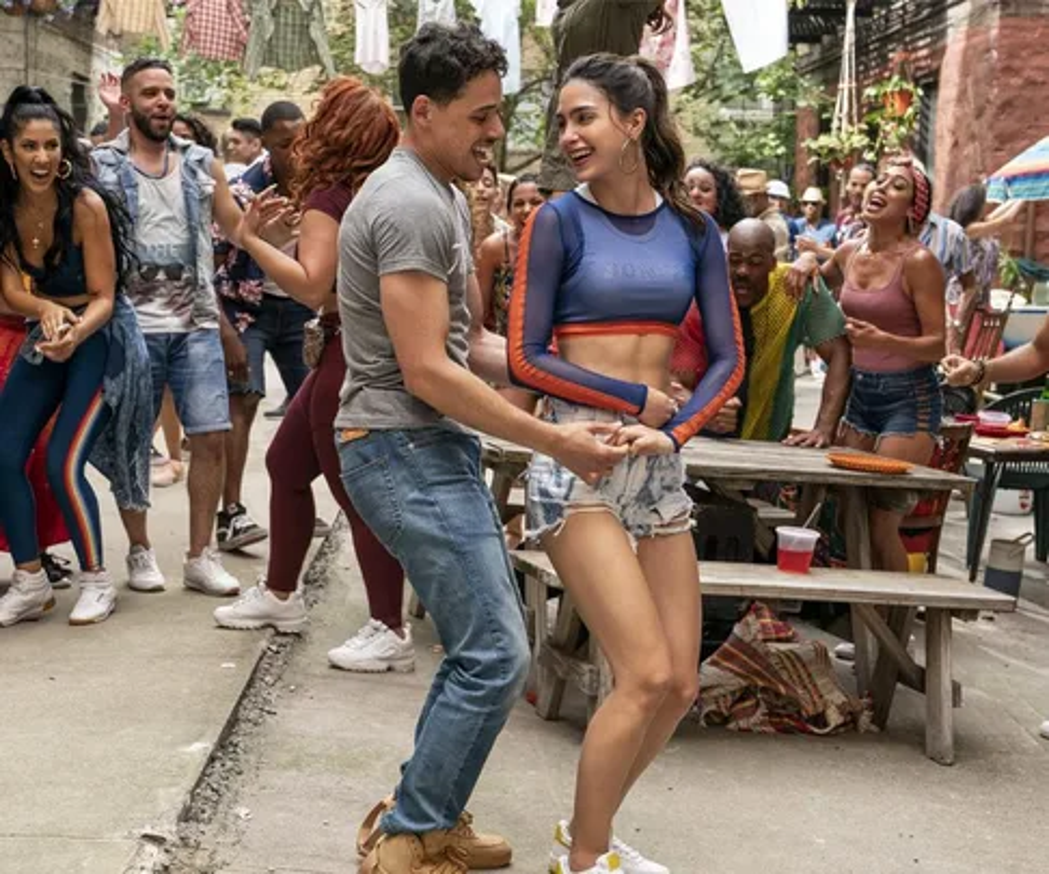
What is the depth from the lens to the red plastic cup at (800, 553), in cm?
555.9
